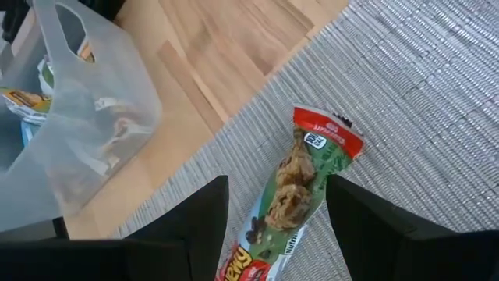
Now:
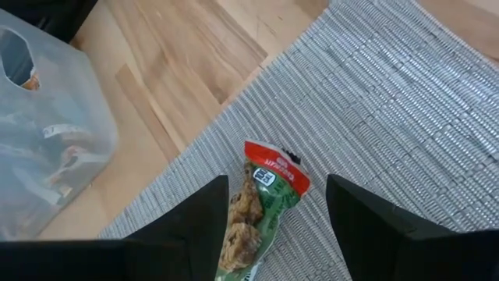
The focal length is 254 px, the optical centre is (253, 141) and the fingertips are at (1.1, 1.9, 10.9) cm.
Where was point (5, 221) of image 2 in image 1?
[60, 187]
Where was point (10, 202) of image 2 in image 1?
[64, 170]
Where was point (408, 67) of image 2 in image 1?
[466, 30]
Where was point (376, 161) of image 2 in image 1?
[428, 125]
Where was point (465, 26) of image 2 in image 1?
out of view
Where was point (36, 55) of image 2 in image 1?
[88, 32]
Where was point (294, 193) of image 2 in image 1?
[345, 155]
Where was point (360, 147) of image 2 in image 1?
[412, 113]
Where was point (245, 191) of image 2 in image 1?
[296, 154]
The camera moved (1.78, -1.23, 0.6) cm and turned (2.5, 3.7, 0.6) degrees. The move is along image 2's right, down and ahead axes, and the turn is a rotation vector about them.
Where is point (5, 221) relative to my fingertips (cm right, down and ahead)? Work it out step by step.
In image 1: (60, 187)
Lens distortion: small
Corrected for the turn = (60, 187) rotated by (-2.5, -3.7, -0.6) degrees = (31, 204)
Parallax in x = 31 - 5 = 26 px
Pixels from centre = 31 - 253 = -222 px
Depth = (focal length · move right - pixels from centre · move ahead) / parallax = (254 · 1.78 - (-222) · 0.6) / 26 = (452.12 - (-133.2)) / 26 = 585.32 / 26 = 22.5 cm
Right of the camera ≈ -22.2 cm
Down from the camera ≈ 7.2 cm
From the fingertips = (right, down, depth) - fingertips = (-22.2, 7.2, 22.5) - (1.1, 1.9, 10.9) = (-23.3, 5.3, 11.6) cm
Would the fingertips close on that exact spot? no
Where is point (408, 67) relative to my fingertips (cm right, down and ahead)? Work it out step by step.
In image 1: (466, 30)
Lens distortion: small
Corrected for the turn = (466, 30) rotated by (-2.5, -3.7, -0.6) degrees = (435, 46)
Parallax in x = 435 - 408 = 27 px
Pixels from centre = 435 - 253 = 182 px
Depth = (focal length · move right - pixels from centre · move ahead) / parallax = (254 · 1.78 - 182 · 0.6) / 27 = (452.12 - 109.2) / 27 = 342.92 / 27 = 12.7 cm
Right of the camera = (x - centre x) · depth / focal length = (408 - 253) · 12.7 / 254 = 7.8 cm
Down from the camera = (y - centre y) · depth / focal length = (67 - 141) · 12.7 / 254 = -3.7 cm
From the fingertips = (right, down, depth) - fingertips = (7.8, -3.7, 12.7) - (1.1, 1.9, 10.9) = (6.7, -5.6, 1.8) cm
Would the fingertips close on that exact spot? no
